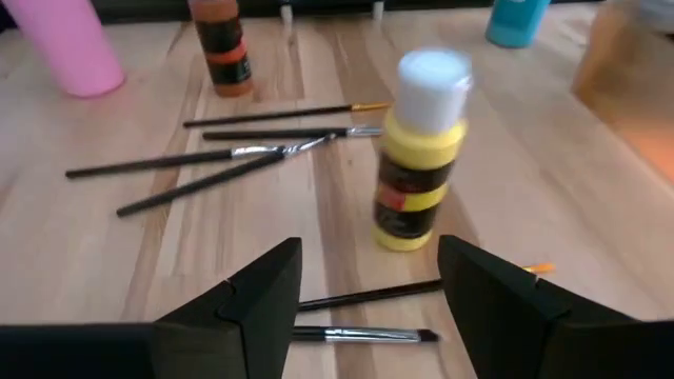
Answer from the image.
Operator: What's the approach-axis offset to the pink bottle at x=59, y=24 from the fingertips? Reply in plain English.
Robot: The gripper's remaining advance to be level with the pink bottle at x=59, y=24 is 17.7 cm.
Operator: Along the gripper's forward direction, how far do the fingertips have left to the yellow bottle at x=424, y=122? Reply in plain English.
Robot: Measured along the approach axis, the fingertips are short of the yellow bottle at x=424, y=122 by 3.2 cm.
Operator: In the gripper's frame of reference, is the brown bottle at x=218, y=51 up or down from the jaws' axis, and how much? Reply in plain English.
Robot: The up/down offset of the brown bottle at x=218, y=51 from the tool axis, in the gripper's own frame, is 6.3 cm up.
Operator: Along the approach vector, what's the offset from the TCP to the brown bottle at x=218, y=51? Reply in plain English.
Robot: Projected onto the approach axis, the distance from the fingertips to the brown bottle at x=218, y=51 comes to 18.3 cm.
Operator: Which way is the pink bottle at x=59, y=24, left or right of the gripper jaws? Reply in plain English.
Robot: Relative to my fingers, the pink bottle at x=59, y=24 is on my left.
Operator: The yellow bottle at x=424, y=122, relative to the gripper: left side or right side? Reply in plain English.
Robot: With respect to the fingers, the yellow bottle at x=424, y=122 is located on the right.
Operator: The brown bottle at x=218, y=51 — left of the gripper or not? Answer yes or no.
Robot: yes
